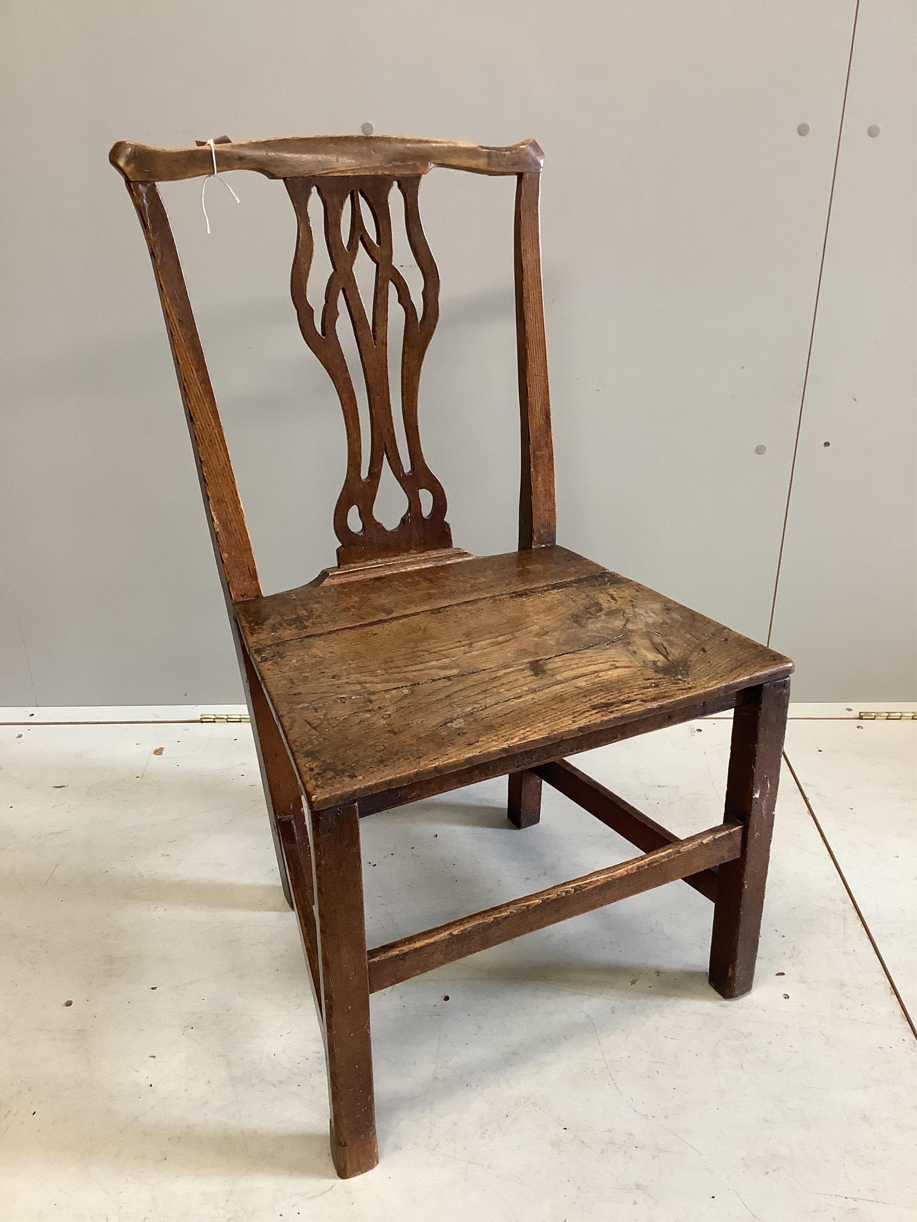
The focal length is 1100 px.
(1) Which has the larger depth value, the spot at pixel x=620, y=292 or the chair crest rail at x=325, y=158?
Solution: The spot at pixel x=620, y=292, by depth.
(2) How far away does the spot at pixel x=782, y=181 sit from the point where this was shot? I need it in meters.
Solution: I'd say 1.53 m.
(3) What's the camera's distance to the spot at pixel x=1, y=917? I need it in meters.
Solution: It's roughly 1.40 m from the lens.
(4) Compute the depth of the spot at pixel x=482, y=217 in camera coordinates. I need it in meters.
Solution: About 1.52 m.
